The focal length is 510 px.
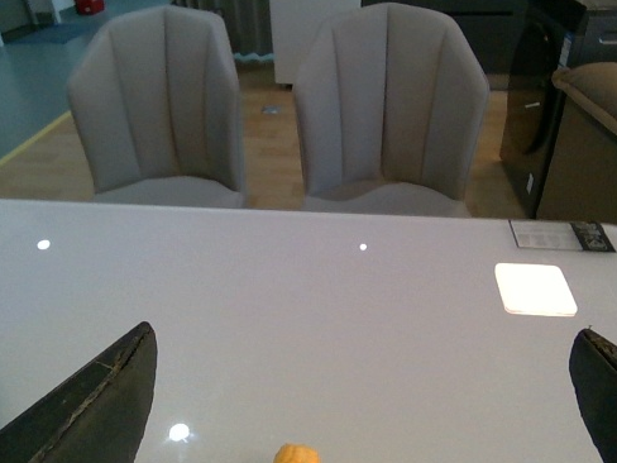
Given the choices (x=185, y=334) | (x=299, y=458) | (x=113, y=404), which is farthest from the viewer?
(x=185, y=334)

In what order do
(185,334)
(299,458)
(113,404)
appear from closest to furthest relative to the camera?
(113,404)
(299,458)
(185,334)

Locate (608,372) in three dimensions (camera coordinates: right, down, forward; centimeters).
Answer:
(5.3, 2.5, 8.7)

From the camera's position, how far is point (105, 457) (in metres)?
0.081

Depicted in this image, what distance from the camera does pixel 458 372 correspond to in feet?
1.749

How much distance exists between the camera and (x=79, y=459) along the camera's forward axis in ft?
0.243

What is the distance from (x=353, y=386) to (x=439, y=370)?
96 mm

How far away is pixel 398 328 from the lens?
59.5cm

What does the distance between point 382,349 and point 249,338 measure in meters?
0.153

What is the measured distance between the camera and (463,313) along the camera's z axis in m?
0.614

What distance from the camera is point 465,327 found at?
0.594m

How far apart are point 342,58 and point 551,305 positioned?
0.779m

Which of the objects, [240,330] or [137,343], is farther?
[240,330]

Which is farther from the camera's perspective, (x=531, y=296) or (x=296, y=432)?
(x=531, y=296)

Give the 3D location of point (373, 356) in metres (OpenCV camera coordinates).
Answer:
(0.072, 0.138, 0.558)

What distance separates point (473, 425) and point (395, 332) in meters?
0.143

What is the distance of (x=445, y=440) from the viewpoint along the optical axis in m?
0.462

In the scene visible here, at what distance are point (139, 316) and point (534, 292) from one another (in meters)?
0.501

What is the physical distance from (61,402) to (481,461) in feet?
1.482

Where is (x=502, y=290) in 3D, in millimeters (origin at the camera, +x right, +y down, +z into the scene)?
(252, 76, 648)

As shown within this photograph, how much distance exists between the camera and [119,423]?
8.4 cm

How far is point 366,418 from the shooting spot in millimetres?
485

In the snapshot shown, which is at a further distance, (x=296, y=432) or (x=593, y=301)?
(x=593, y=301)
